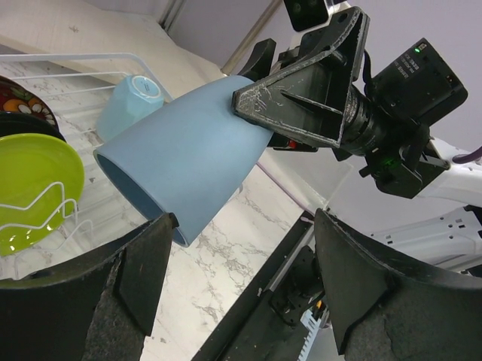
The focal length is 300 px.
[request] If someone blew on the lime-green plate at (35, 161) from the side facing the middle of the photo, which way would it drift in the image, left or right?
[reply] left
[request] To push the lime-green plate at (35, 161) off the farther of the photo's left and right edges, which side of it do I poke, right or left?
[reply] left
